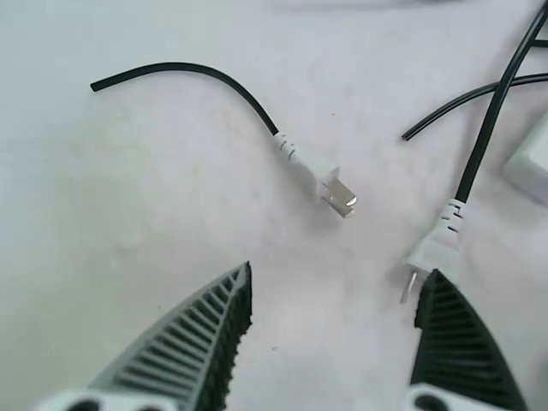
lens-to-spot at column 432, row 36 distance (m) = 0.20
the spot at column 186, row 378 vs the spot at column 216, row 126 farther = spot at column 216, row 126
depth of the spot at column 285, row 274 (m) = 0.18
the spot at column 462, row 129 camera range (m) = 0.19
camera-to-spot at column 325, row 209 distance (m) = 0.19
